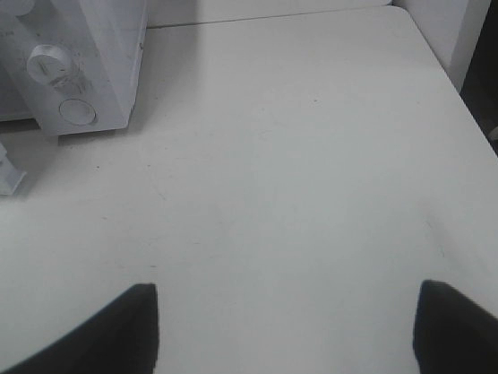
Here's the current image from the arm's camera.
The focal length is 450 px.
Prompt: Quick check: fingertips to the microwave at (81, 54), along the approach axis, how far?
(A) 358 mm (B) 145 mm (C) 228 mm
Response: A

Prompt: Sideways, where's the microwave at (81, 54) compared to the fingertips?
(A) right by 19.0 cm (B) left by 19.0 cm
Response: B

